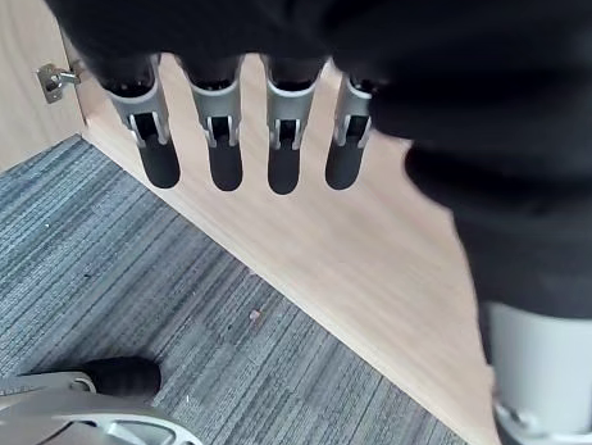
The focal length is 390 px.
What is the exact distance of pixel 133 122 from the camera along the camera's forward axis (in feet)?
0.398

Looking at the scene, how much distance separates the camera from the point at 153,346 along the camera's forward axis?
543mm

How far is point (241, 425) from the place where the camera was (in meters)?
0.544

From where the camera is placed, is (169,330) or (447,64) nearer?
(447,64)

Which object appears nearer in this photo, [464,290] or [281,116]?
[281,116]

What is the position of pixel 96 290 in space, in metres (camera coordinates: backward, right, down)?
(-0.547, -0.289, 0.099)

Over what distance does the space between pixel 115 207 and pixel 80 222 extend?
5.7 cm

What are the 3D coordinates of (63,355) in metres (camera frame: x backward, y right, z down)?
(-0.502, -0.316, 0.181)

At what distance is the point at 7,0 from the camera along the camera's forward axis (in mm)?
355

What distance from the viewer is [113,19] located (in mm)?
62

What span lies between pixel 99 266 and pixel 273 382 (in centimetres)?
31.6

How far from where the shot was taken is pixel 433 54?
48 mm

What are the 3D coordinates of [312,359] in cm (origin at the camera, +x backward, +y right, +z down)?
(-61.5, 2.7, 22.1)

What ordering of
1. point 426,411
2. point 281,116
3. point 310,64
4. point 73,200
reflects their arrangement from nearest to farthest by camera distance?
point 310,64 → point 281,116 → point 73,200 → point 426,411

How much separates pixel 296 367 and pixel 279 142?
51.9 cm

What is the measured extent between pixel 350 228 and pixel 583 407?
597 millimetres

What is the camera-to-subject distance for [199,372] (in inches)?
21.71

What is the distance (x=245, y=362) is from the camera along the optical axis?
578 millimetres

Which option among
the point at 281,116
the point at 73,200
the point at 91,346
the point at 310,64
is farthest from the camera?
the point at 73,200

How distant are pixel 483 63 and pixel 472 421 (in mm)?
707

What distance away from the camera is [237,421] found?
0.544 m

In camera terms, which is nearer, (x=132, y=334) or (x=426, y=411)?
(x=132, y=334)

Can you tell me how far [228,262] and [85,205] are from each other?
9.32 inches
